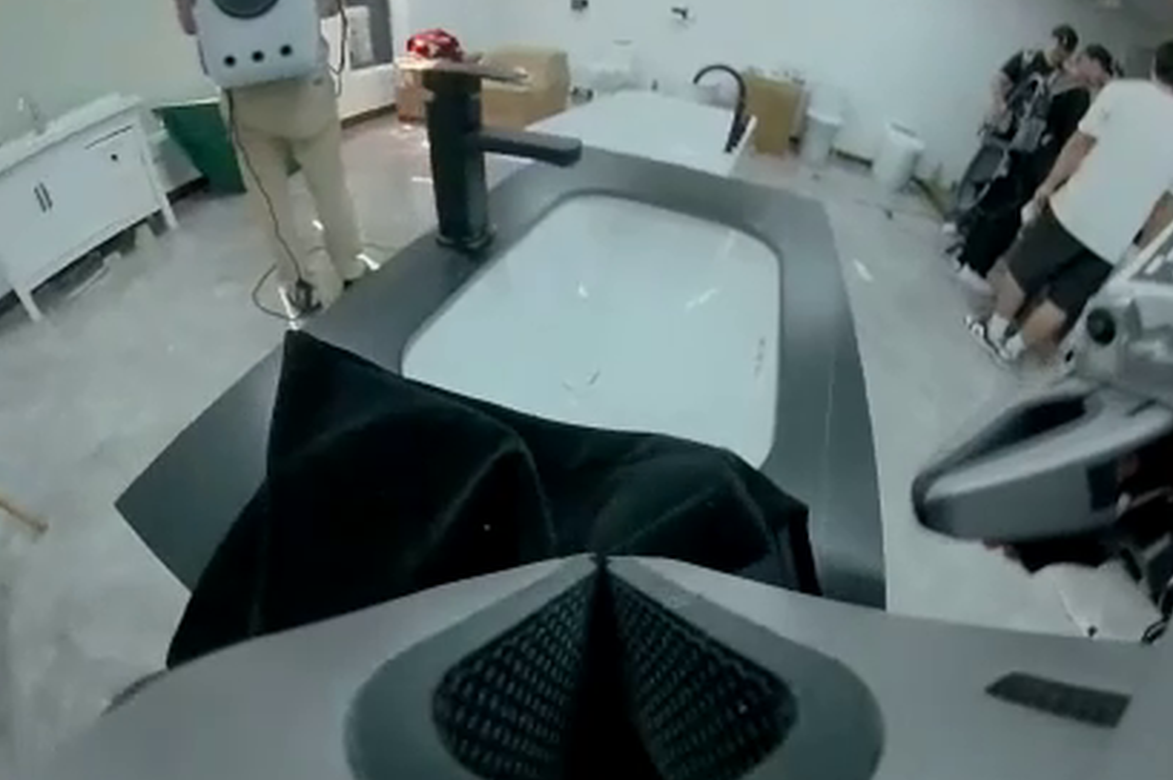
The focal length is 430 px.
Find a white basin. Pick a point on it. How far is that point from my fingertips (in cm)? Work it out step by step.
Where the fingertips would meet: pixel (628, 550), depth ≈ 11.0 cm
White basin: pixel (635, 316), depth ≈ 43.3 cm
Ahead = object depth - fingertip depth = 43.3 - 11.0 = 32.3 cm
Right of the fingertips ≈ 2.8 cm
Down from the fingertips ≈ -8.9 cm
Straight-line distance = √(ahead² + right² + down²) = √(32.3² + 2.8² + (-8.9)²) = 33.6 cm
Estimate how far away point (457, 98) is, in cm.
35.7
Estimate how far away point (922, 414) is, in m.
1.447
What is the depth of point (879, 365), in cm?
162.7
